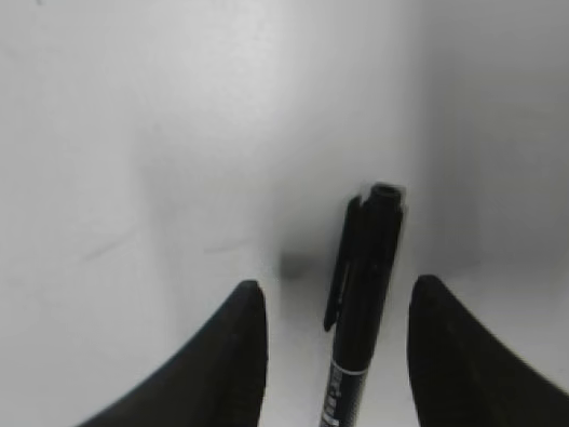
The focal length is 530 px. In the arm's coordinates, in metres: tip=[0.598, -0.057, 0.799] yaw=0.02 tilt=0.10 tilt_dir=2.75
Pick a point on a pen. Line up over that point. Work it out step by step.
Pen: pixel (362, 317)
Where the gripper would land: (342, 299)
Error right in the image ~ 0.005 m
Error up in the image ~ -0.004 m
Image right, in the arm's axes = (cos(yaw), sin(yaw)) = (cos(0.02), sin(0.02)) = (1.000, 0.020)
Image up, in the arm's axes = (-sin(yaw), cos(yaw)) = (-0.020, 1.000)
Move = error right * image right + error up * image up = 0.005 * (1.000, 0.020) + (-0.004) * (-0.020, 1.000) = (0.005, -0.004) m
New position = tip + move = (0.598, -0.057) + (0.005, -0.004) = (0.603, -0.061) m
Distance to move = sqrt(0.005**2 + (-0.004)**2) = 0.006 m
Lined up before moving (within 0.02 m)? 0.006 < 0.02, so yes
